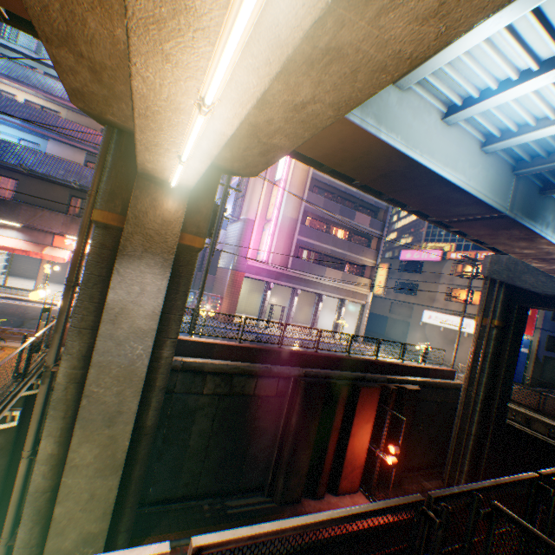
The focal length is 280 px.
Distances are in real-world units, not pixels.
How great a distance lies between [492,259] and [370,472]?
1525 centimetres

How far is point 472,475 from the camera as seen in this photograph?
57.9 ft

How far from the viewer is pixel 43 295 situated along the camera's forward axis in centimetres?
920

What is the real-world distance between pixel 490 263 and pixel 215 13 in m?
21.4

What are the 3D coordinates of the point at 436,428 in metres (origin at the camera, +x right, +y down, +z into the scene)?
(11.16, 10.62, 19.47)

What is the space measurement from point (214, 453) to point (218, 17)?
575 inches

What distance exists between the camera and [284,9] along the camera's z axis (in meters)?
2.28

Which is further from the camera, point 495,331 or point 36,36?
point 495,331

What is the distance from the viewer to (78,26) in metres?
3.82

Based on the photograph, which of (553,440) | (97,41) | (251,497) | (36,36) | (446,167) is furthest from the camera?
(553,440)

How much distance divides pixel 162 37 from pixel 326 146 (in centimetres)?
486

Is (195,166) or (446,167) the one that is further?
(446,167)

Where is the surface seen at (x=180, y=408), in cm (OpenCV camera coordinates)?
(-410, 553, 1176)

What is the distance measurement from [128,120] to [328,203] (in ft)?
72.9

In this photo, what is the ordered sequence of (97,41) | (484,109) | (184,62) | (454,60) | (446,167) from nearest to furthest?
1. (184,62)
2. (97,41)
3. (454,60)
4. (484,109)
5. (446,167)

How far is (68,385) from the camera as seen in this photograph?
8.04m

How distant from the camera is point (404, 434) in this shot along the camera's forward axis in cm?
1677

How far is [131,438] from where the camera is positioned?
886 centimetres

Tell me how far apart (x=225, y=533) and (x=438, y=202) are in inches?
381

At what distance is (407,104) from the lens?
6.44 metres

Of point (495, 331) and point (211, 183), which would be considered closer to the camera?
point (211, 183)

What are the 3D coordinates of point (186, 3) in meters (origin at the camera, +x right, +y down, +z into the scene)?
(-0.80, -2.40, 2.42)

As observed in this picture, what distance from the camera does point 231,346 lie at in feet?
41.7
